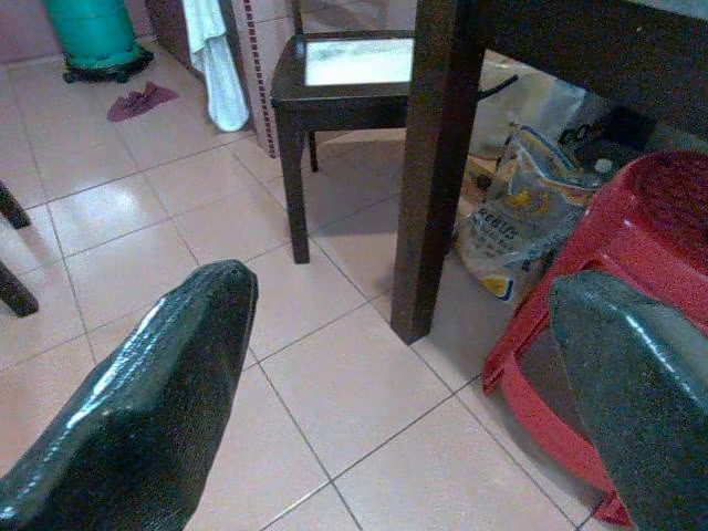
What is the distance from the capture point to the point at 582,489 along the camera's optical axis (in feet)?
2.381

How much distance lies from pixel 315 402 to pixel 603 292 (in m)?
0.811

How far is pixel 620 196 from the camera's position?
1.748 ft

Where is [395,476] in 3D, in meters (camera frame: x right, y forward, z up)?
(0.064, 0.748, -0.364)

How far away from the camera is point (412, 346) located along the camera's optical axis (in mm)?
920

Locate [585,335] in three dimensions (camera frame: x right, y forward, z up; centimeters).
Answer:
(4.4, 8.6, -1.5)

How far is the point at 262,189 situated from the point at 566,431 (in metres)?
0.973

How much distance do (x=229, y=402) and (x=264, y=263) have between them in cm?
101.5

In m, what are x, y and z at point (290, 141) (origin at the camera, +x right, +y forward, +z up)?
(-0.131, 0.871, 0.233)

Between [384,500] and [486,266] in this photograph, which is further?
[486,266]

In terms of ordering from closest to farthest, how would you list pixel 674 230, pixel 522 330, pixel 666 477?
pixel 666 477 < pixel 674 230 < pixel 522 330

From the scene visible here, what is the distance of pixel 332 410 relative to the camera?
32.62 inches

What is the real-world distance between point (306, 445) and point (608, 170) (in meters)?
0.780

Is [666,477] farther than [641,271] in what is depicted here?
No

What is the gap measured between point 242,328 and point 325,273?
38.10 inches

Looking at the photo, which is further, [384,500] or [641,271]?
[384,500]

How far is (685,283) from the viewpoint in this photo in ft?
1.481

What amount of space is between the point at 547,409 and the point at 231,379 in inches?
26.93

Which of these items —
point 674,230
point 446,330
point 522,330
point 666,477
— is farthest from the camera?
point 446,330

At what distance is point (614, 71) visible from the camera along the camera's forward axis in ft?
1.228

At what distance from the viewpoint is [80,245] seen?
1139 millimetres

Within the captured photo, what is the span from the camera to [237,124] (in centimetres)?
149.0

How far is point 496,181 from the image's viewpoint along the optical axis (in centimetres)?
94.6
